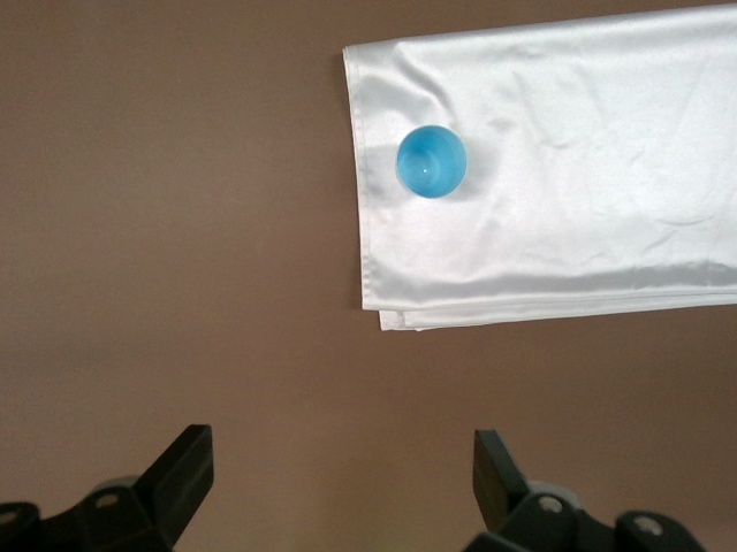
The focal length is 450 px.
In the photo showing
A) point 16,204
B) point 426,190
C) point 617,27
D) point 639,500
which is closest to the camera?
point 426,190

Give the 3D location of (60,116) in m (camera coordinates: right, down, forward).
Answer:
(-0.388, -0.205, 0.551)

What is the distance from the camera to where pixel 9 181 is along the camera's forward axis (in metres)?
0.566

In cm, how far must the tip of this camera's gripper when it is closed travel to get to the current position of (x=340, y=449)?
48.9

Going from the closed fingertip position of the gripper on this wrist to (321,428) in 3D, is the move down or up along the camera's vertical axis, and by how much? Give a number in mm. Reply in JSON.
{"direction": "down", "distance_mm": 142}

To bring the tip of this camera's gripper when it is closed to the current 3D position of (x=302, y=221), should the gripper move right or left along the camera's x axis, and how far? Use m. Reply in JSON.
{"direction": "left", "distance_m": 0.078}

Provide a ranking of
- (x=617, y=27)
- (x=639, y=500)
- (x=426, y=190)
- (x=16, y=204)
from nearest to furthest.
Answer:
1. (x=426, y=190)
2. (x=617, y=27)
3. (x=16, y=204)
4. (x=639, y=500)

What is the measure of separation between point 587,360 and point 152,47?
0.675 m

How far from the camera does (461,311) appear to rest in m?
0.572

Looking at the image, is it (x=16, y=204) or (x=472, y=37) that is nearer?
(x=472, y=37)

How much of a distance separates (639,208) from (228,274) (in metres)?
0.525

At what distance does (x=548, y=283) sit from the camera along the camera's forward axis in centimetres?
56.3

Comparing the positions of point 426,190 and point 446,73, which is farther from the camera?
point 446,73

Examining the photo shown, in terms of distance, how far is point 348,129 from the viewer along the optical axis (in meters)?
0.544

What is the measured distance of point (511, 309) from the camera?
0.571m

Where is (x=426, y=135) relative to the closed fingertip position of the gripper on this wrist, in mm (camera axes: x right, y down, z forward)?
(66, -212, 292)

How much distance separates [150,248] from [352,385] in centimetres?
32.1

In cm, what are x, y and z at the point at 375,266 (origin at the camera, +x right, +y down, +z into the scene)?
(0.5, -1.8, 56.5)

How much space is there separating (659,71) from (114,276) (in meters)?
0.723

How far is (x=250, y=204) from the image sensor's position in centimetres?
56.4

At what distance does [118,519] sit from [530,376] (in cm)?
56.8

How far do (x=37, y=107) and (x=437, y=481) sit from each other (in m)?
0.715

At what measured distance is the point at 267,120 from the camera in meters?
0.545

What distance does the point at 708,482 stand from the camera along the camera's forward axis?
0.614 metres

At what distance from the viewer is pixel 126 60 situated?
0.537 metres

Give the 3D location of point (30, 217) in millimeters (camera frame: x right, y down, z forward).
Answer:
(-444, -82, 574)

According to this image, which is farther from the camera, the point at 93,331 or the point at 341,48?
the point at 93,331
